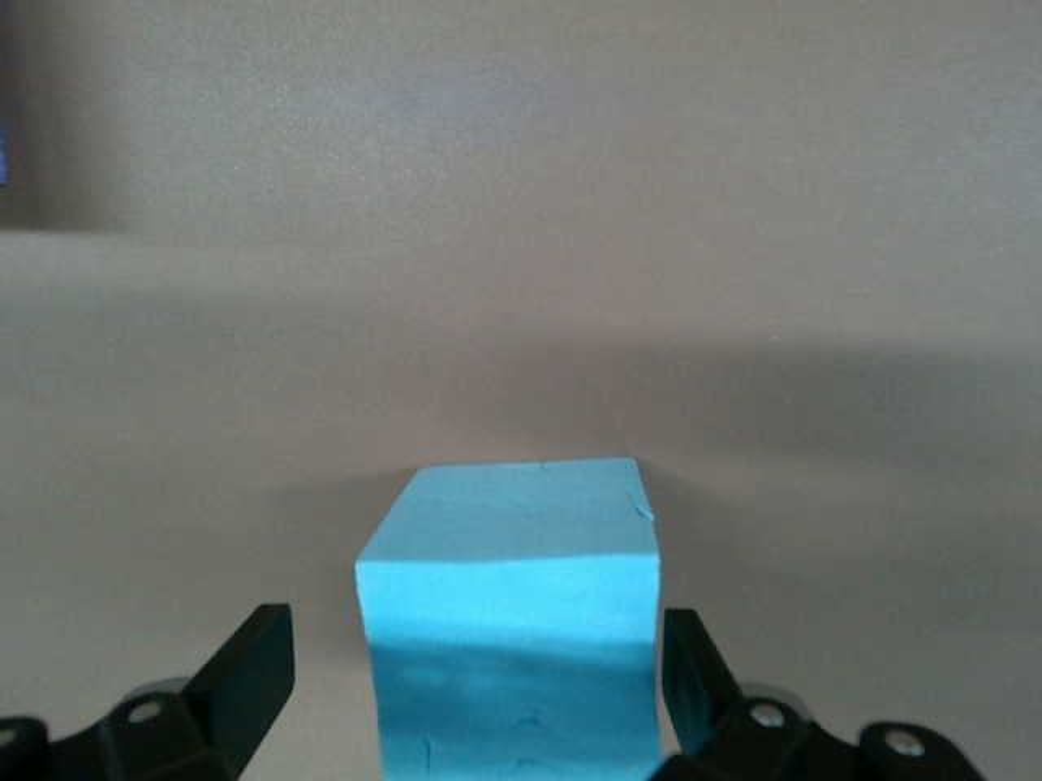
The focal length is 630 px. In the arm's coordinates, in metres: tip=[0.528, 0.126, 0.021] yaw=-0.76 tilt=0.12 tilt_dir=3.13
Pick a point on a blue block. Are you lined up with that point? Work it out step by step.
Blue block: pixel (513, 627)
Where the gripper would land: (483, 622)
Offset right in the picture ≈ 0.012 m
Offset up in the picture ≈ 0.020 m
Picture right, in the arm's axes = (cos(yaw), sin(yaw)) = (cos(-0.76), sin(-0.76)) = (0.725, -0.689)
Picture up, in the arm's axes = (-sin(yaw), cos(yaw)) = (0.689, 0.725)
Move = offset right × picture right + offset up × picture up = 0.012 × (0.725, -0.689) + 0.020 × (0.689, 0.725) = (0.022, 0.006) m
New position = tip + move = (0.528, 0.126) + (0.022, 0.006) = (0.550, 0.132) m
Distance to move = √(0.022² + 0.006²) = 0.023 m
Lined up (within 0.02 m)? 0.023 ≥ 0.02, so no
